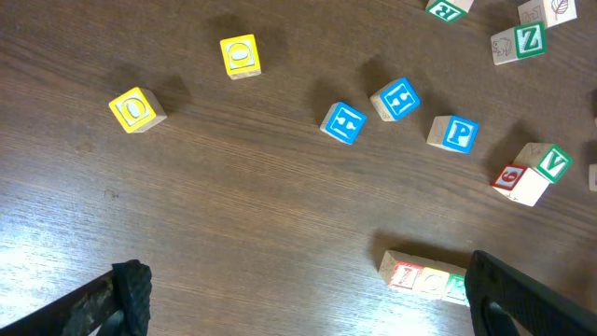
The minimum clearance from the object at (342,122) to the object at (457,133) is 0.075 m.
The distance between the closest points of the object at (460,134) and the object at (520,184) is 0.060 m.
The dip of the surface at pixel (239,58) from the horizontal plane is 2°.
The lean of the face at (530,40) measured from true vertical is 89°.
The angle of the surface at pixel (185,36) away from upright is 90°.
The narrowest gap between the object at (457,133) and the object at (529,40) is 0.070 m.
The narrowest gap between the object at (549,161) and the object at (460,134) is 0.068 m.
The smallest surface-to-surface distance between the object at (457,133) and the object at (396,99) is 0.032 m.
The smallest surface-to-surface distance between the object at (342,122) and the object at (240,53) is 0.072 m.
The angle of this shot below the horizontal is 81°.
